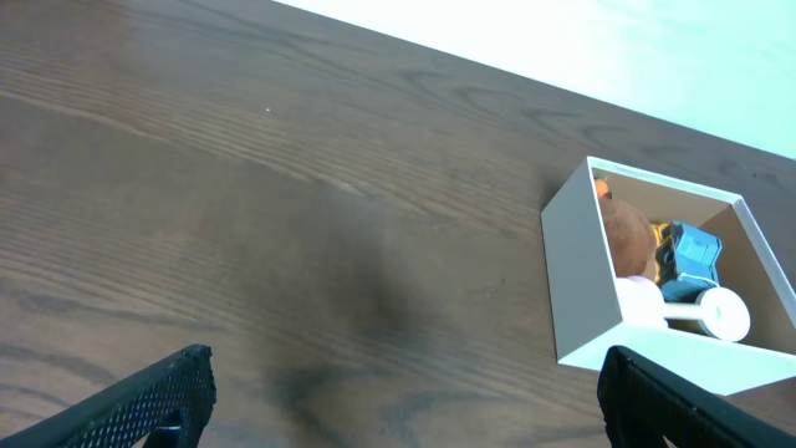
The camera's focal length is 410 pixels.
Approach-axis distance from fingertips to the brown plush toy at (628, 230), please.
About 26.4 cm.
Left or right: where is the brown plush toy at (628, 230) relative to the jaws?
Right.
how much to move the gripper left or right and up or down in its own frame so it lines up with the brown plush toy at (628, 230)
Right 21.3 cm; down 9.8 cm.
